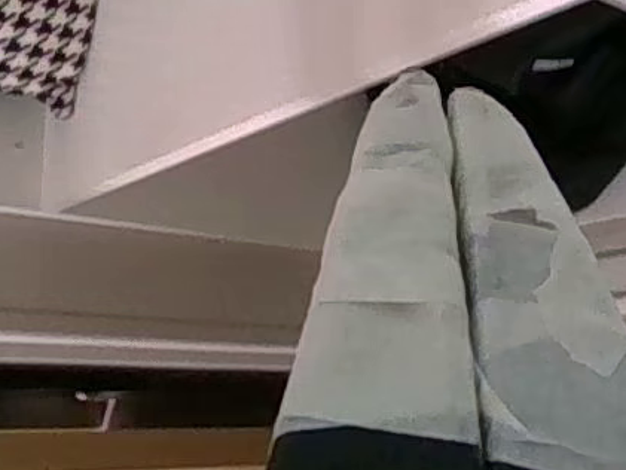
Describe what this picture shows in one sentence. Two pale, worn gripper fingers reach up toward the edge of a white panel, with a black and white patterned cloth in the top left corner and something black at the top right.
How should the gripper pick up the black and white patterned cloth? Pinch a loose edge of the cloth gently between the fingers and lift it slowly.
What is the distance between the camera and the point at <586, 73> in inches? 35.0 inches
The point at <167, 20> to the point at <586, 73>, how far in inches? 16.2 inches
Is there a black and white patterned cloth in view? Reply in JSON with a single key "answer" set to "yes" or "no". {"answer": "yes"}
